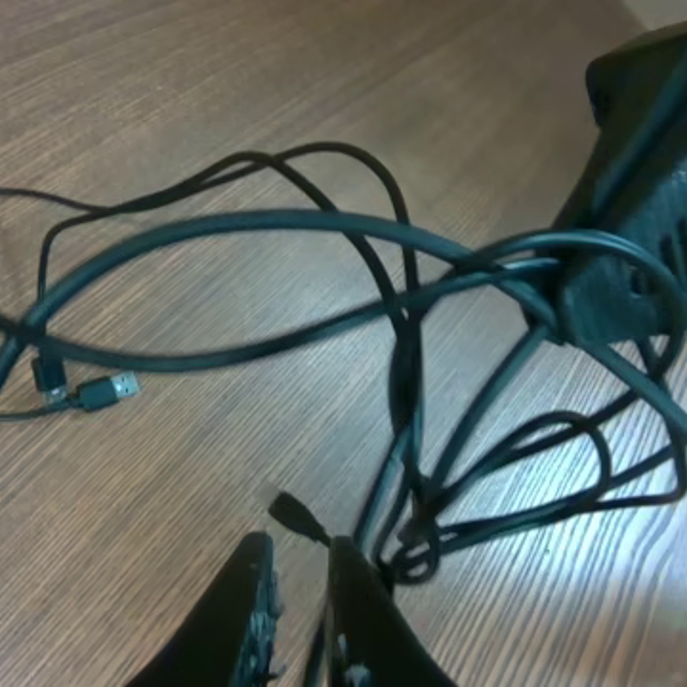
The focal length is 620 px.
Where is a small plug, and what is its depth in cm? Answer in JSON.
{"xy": [104, 390], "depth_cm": 31.4}
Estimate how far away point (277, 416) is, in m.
0.359
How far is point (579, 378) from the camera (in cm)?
47.9
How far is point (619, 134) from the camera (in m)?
0.139
